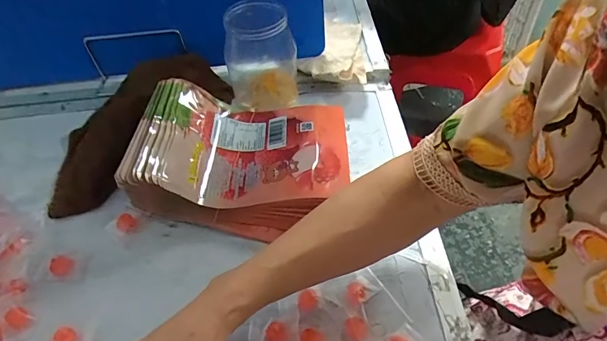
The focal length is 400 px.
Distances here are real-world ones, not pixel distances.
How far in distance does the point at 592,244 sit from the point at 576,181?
0.045 meters

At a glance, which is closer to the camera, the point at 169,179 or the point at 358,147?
the point at 169,179

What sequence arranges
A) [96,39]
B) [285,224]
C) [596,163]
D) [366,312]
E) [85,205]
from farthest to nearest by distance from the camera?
[96,39] > [85,205] > [285,224] > [366,312] > [596,163]

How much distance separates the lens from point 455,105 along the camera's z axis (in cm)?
153.6

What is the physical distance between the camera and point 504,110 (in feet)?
0.890

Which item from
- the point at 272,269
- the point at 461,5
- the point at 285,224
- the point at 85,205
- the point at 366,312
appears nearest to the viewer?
the point at 272,269

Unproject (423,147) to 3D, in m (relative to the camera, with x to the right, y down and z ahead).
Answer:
(0.101, -0.020, 0.337)

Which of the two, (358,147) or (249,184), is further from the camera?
(358,147)

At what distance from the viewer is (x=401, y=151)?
59.4 cm

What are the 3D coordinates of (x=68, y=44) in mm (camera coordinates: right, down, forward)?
(-365, -196, 622)

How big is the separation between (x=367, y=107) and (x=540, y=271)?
0.359 metres

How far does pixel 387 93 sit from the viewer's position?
0.614m

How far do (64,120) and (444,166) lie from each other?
0.561 m

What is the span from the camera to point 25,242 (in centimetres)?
46.4

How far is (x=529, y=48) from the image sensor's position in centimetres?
27.8

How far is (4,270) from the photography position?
0.442m

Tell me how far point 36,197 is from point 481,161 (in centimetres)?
52.0

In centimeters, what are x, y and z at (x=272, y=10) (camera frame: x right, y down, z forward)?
(-4.3, -22.3, 55.8)

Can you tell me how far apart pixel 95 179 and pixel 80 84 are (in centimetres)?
23.8

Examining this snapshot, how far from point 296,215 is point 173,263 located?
14.5 cm

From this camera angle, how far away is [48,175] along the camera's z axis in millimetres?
529

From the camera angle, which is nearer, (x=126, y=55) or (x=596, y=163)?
(x=596, y=163)

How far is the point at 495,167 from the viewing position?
28.6 cm
